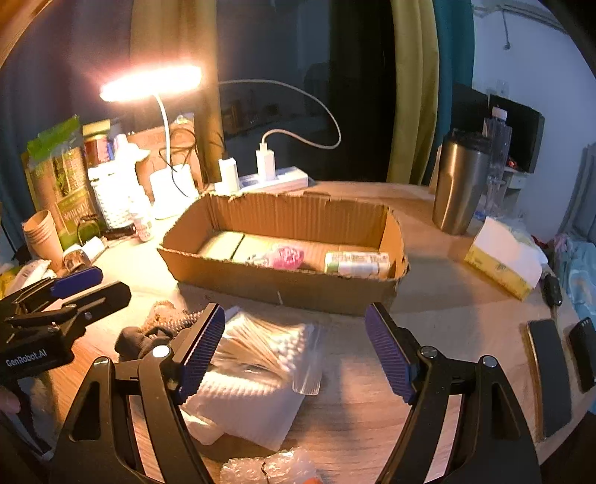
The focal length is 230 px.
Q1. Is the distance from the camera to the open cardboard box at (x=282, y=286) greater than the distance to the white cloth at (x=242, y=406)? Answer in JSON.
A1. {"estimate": true}

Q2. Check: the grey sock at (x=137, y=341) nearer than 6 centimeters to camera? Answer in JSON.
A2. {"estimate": false}

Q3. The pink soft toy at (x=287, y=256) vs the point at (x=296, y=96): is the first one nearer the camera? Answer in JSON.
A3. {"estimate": true}

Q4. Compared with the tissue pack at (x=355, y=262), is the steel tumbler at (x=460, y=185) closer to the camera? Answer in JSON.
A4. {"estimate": false}

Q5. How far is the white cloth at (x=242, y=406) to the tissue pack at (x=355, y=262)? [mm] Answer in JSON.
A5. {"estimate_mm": 160}

